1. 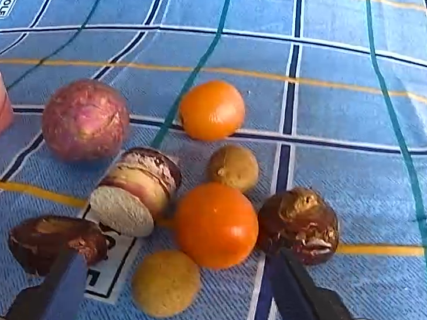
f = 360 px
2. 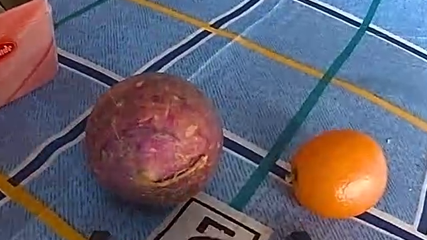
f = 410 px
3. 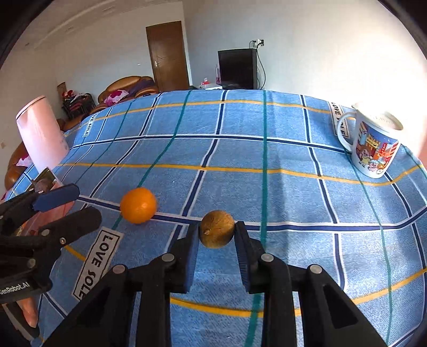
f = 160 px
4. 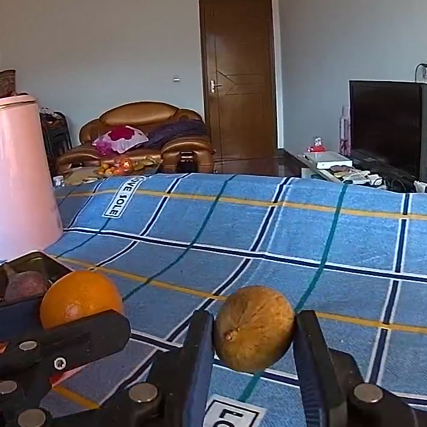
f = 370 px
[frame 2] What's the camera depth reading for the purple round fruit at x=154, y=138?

about 5.1 inches

